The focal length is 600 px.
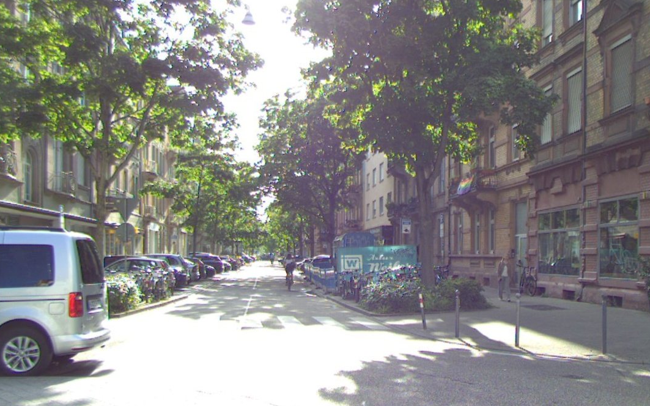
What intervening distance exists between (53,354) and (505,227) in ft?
67.0

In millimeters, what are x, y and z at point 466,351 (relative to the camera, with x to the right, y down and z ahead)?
(2312, 2311, 9522)

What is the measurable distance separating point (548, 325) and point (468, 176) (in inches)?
702

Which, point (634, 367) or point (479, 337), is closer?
point (634, 367)

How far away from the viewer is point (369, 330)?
1240 centimetres

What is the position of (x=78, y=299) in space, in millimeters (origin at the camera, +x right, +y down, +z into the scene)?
(-3071, 1178, 7655)

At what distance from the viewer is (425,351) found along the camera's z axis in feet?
30.5

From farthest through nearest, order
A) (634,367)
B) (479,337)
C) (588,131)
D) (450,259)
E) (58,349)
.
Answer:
1. (450,259)
2. (588,131)
3. (479,337)
4. (634,367)
5. (58,349)

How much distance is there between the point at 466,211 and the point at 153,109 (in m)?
17.1

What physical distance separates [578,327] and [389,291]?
643 cm

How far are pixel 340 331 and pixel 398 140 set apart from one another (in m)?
7.87

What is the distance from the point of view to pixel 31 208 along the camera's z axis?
24.7 meters

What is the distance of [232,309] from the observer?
16.4 metres

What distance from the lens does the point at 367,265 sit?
72.9 feet

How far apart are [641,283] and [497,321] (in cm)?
461

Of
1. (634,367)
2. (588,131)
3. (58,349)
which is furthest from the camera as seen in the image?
(588,131)

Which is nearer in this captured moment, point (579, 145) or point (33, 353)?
point (33, 353)

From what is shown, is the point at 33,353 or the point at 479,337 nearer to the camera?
the point at 33,353

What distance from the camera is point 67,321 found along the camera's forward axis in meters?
7.60

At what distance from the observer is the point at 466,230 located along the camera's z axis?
29.7 m

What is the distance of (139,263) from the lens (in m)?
20.8

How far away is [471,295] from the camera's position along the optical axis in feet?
59.8

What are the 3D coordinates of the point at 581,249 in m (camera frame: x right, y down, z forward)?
(8.05, 1.39, 18.40)
